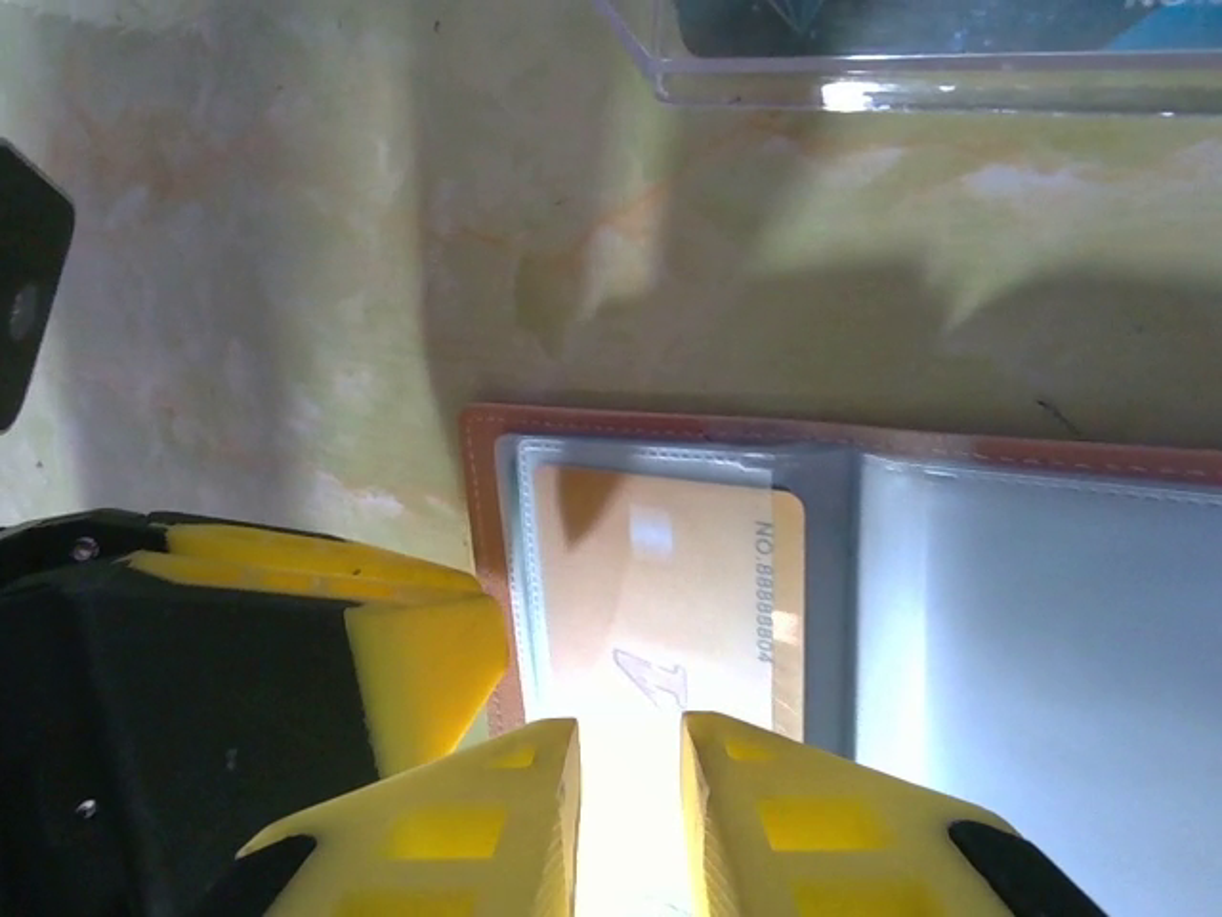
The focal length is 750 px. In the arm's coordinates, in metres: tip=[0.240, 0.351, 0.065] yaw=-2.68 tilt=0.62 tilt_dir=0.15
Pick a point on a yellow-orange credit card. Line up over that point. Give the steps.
Yellow-orange credit card: pixel (659, 572)
Spot straight below the gripper: (757, 627)
Gap right in the picture: about -0.018 m
Gap up in the picture: about 0.006 m
Picture right, in the arm's axes = (cos(yaw), sin(yaw)) = (cos(-2.68), sin(-2.68)) = (-0.895, -0.445)
Picture up, in the arm's axes = (-sin(yaw), cos(yaw)) = (0.445, -0.895)
Move = gap right * picture right + gap up * picture up = -0.018 * (-0.895, -0.445) + 0.006 * (0.445, -0.895) = (0.019, 0.003) m
Goal = tip + move = (0.240, 0.351) + (0.019, 0.003) = (0.259, 0.354) m
Length of the move = sqrt(0.019^2 + 0.003^2) = 0.019 m
Lined up before moving (within 0.02 m)? 0.019 < 0.02, so yes
